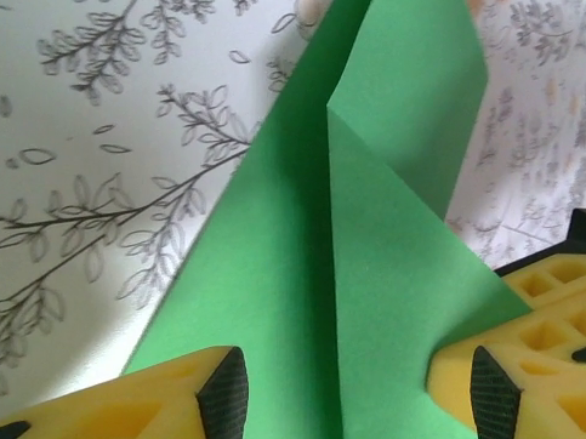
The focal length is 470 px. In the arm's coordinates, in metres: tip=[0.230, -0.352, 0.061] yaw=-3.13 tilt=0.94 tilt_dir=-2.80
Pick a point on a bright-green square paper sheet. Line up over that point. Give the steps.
Bright-green square paper sheet: pixel (343, 336)
Going straight down, the gripper lands at: (220, 311)
Error right in the picture ≈ 0.021 m
Error up in the picture ≈ -0.008 m
Picture right, in the arm's axes = (cos(yaw), sin(yaw)) = (cos(-3.13), sin(-3.13)) = (-1.000, -0.012)
Picture up, in the arm's axes = (-sin(yaw), cos(yaw)) = (0.012, -1.000)
Move = error right × picture right + error up × picture up = 0.021 × (-1.000, -0.012) + (-0.008) × (0.012, -1.000) = (-0.021, 0.008) m
Target = tip + move = (0.230, -0.352) + (-0.021, 0.008) = (0.209, -0.344) m
Distance to move = √((-0.021)² + 0.008²) = 0.022 m
Already lined up (within 0.02 m)? 0.022 ≥ 0.02, so no
